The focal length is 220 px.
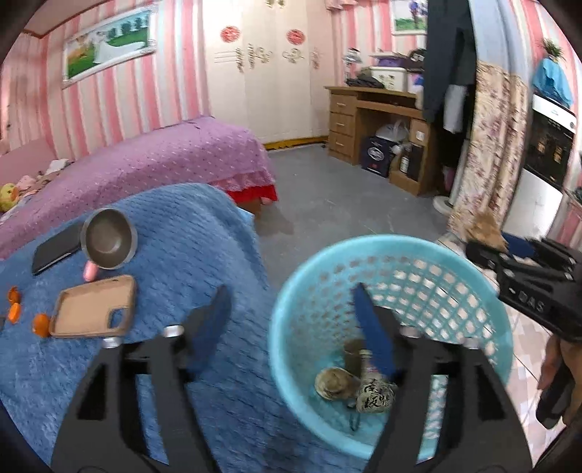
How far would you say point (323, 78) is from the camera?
2253mm

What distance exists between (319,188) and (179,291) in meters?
1.463

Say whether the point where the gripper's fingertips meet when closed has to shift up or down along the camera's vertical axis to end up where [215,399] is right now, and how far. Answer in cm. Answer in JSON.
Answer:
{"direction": "down", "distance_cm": 8.3}

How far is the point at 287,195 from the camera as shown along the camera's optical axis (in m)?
1.492

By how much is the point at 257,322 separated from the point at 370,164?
189.0 centimetres

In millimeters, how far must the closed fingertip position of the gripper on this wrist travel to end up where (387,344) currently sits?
73

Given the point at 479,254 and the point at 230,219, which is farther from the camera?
the point at 230,219

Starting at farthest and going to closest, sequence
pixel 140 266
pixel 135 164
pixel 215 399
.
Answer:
pixel 135 164 → pixel 140 266 → pixel 215 399

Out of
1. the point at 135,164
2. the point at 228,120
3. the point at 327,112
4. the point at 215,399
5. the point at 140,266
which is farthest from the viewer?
the point at 327,112

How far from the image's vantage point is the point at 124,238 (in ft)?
0.831

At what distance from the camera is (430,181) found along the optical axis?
1412mm

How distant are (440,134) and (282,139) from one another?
5.743 ft

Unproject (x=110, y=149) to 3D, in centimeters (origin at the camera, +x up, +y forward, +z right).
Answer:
(72.5, 140.3, -159.0)

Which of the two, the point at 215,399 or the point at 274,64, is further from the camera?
the point at 274,64

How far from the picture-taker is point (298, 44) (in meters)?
1.895

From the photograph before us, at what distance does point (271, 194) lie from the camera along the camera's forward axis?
1110 millimetres

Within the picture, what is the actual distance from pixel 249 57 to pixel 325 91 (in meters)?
1.028

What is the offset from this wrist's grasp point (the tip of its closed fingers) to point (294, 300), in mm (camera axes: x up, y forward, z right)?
(-29, 72, 4)

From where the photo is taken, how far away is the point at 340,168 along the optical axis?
6.282ft

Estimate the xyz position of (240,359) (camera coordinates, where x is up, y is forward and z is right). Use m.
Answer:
(-0.098, 0.150, -0.038)

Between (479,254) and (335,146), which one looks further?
(335,146)

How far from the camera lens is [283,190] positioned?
1564 mm

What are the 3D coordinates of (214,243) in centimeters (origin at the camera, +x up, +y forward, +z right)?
(-1.5, 27.8, -9.8)

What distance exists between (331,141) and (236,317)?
7.293 ft

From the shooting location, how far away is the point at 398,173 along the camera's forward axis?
1550 mm

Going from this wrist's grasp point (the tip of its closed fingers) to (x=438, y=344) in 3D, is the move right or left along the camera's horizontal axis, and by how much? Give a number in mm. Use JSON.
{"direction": "right", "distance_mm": 55}

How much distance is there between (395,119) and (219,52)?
5.889 feet
